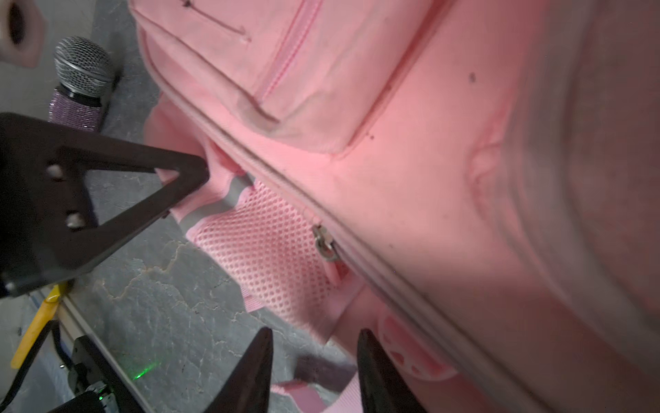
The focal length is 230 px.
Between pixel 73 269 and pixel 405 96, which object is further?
pixel 73 269

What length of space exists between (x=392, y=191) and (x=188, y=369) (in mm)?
258

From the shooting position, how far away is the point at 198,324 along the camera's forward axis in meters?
0.218

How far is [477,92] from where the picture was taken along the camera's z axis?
0.212ft

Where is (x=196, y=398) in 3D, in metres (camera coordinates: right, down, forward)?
(-0.115, 0.168, 0.218)

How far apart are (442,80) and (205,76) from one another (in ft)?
0.327

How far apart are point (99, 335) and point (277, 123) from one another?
38.7cm

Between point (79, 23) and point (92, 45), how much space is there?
0.467 feet

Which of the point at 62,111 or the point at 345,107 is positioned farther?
the point at 62,111

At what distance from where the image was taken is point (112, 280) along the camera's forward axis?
28.6cm

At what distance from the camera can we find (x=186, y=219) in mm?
133

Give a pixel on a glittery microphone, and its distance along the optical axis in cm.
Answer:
[83, 71], 24.9 cm

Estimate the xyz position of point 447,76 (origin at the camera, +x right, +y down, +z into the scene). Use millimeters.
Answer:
(38, -36, 68)

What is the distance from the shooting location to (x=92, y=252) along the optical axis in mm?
104

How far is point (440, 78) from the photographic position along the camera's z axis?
0.227 ft

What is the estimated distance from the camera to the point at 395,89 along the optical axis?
76 mm

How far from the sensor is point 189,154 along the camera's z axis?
142 mm

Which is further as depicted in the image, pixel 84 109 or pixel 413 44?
pixel 84 109
